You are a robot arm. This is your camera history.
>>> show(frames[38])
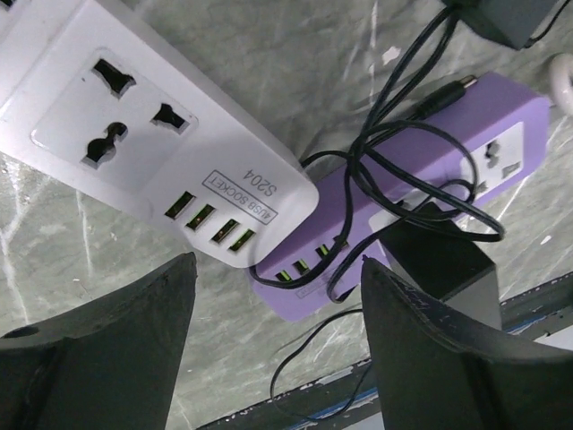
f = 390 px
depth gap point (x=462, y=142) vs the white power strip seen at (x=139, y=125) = 5.3 cm
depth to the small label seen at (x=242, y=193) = 14.2 cm
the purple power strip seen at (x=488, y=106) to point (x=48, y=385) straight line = 18.7 cm
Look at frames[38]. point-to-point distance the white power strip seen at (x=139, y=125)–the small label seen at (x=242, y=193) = 4.3 cm
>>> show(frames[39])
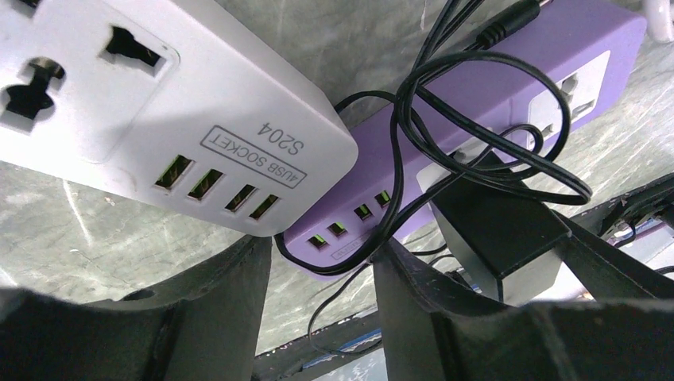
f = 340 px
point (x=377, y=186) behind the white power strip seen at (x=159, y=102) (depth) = 5.3 cm
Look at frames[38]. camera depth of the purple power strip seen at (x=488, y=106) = 17.3 cm
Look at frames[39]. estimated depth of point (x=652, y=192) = 36.3 cm
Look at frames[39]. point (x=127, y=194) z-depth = 8.8 cm
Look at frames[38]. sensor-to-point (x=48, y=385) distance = 5.9 cm
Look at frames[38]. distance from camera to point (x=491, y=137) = 17.0 cm
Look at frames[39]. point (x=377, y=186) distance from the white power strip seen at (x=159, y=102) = 7.8 cm
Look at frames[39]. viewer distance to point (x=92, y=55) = 6.3 cm
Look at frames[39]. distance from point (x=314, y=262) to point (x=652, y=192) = 41.0 cm
